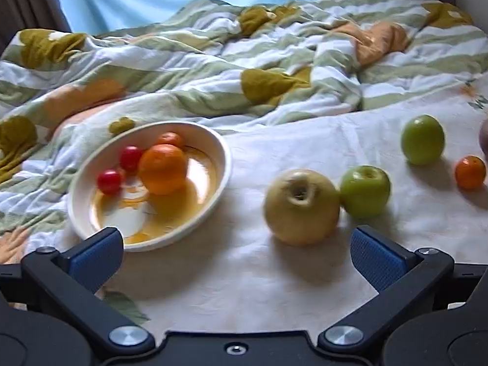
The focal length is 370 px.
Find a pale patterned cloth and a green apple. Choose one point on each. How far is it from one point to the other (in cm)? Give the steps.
Pale patterned cloth: pixel (226, 277), depth ≈ 31.3 cm
Green apple: pixel (365, 186), depth ≈ 30.9 cm
Offset in the image plane ≈ 14.7 cm
Depth offset = 31.3 - 30.9 = 0.4 cm
Straight-line distance = √(offset in the image plane² + depth offset²) = √(14.7² + 0.4²) = 14.7 cm
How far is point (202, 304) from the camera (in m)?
0.30
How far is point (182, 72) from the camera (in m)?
0.95
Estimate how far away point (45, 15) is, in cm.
132.3
